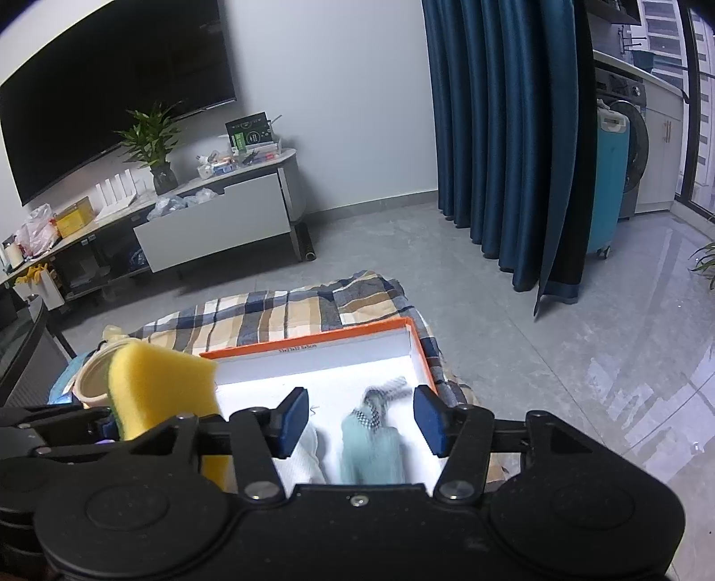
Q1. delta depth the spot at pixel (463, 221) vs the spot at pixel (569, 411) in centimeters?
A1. 75

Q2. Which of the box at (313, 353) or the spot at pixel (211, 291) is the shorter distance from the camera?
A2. box at (313, 353)

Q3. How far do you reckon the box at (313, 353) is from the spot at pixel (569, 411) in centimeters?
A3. 66

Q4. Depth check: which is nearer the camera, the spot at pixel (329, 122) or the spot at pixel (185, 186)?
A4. spot at pixel (185, 186)

